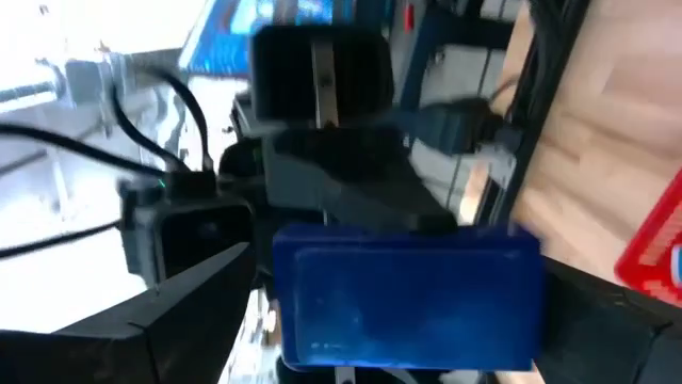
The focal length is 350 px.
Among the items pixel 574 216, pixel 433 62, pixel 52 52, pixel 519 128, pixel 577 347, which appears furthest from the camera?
pixel 52 52

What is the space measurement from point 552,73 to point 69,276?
299.1 centimetres

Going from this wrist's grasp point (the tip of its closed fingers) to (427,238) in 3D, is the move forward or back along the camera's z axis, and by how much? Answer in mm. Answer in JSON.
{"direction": "back", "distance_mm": 32}

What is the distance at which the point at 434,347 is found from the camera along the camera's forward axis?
0.256 ft

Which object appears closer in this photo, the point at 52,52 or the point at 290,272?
the point at 290,272

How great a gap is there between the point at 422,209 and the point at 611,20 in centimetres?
47.8

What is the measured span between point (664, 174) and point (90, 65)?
8.971 ft

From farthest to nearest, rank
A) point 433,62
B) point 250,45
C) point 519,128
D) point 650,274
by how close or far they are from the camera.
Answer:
point 433,62
point 519,128
point 650,274
point 250,45

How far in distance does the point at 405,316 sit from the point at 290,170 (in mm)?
68

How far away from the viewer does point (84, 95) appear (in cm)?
214.1

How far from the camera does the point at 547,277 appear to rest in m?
0.081

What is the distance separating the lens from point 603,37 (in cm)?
40.8

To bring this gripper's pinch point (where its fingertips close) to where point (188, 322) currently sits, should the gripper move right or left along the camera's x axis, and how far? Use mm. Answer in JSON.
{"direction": "left", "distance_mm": 42}

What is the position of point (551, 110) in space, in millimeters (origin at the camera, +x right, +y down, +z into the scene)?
(296, -121, 489)

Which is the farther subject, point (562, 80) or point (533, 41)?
point (533, 41)

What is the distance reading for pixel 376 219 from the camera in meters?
0.090

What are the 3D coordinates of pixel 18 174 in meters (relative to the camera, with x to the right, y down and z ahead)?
(-2.062, -0.131, 2.164)

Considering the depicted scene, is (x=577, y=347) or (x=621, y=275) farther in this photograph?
(x=621, y=275)

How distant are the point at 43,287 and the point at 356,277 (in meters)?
3.020

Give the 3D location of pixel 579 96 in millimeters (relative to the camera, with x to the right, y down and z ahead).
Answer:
(302, -126, 438)

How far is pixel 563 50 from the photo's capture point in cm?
45.9

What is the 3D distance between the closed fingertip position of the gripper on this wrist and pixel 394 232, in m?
0.028

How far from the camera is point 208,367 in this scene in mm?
78

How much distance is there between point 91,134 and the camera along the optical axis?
2.488 metres

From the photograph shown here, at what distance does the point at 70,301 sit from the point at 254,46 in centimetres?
300.1

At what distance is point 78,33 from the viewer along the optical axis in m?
2.043

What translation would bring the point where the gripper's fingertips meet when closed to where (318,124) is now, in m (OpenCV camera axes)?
(-0.021, -0.048, 0.032)
